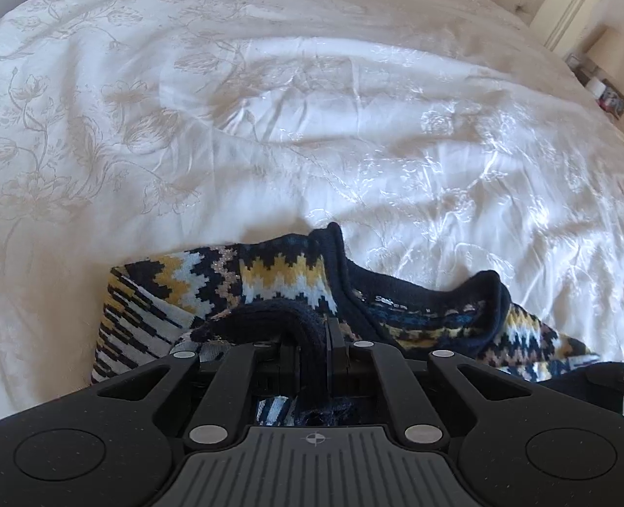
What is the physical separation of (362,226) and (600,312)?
344 mm

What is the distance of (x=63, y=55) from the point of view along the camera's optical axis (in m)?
0.315

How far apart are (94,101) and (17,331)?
0.772 ft

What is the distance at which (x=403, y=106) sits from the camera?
1.460 ft

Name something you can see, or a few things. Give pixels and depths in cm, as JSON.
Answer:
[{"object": "sweater", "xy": [269, 279], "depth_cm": 25.2}, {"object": "white flowered bedspread", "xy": [269, 112], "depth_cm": 34.1}]

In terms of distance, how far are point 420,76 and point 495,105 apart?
0.156 metres

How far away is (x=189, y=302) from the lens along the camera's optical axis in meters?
0.229

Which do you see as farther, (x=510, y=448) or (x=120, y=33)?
(x=120, y=33)

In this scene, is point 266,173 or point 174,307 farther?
point 266,173

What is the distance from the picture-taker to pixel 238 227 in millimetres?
268

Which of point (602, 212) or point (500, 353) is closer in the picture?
point (500, 353)

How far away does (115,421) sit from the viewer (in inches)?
2.37

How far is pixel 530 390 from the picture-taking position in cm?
6.9

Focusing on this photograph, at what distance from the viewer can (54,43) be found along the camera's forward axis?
1.046 feet

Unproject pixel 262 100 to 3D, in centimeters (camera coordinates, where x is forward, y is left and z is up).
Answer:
(34.5, 5.0, 15.5)

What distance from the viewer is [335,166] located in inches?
12.85

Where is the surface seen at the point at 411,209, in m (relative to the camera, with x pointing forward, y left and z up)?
(0.339, -0.095, 0.042)

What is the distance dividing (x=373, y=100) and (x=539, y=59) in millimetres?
1000
